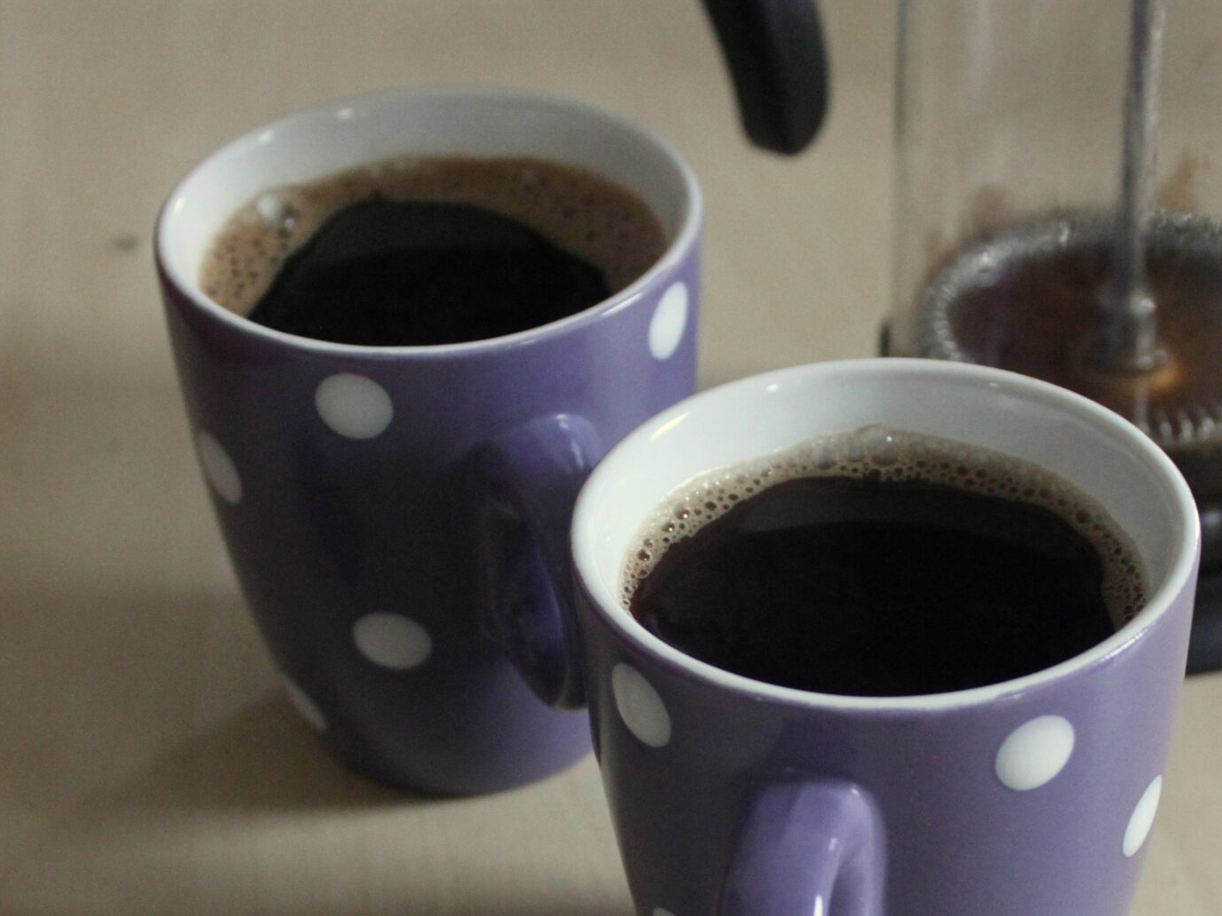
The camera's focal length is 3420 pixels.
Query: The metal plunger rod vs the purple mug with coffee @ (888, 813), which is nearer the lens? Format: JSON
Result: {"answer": "purple mug with coffee"}
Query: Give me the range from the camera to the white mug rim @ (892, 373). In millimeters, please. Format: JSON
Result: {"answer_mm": 488}
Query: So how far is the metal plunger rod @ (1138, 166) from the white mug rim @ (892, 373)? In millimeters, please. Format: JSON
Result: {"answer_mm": 101}
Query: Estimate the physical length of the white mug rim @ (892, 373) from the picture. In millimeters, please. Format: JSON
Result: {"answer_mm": 84}
